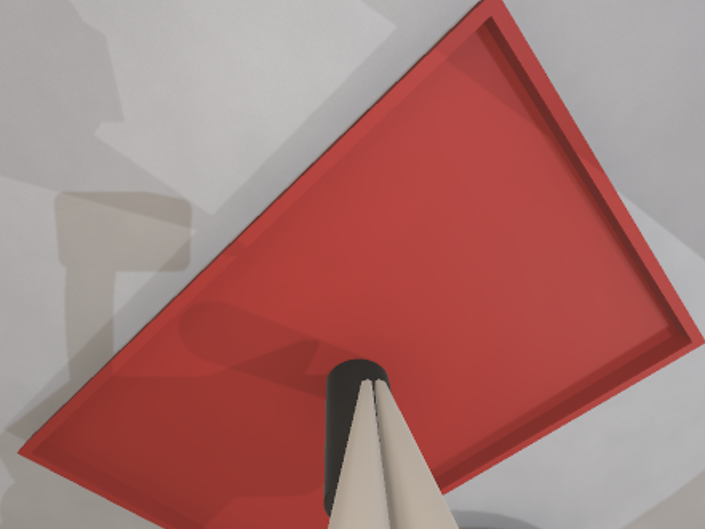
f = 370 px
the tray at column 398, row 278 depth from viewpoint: 163 millimetres
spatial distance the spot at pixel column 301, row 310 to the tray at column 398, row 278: 46 millimetres
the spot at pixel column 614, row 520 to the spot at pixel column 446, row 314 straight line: 213 millimetres
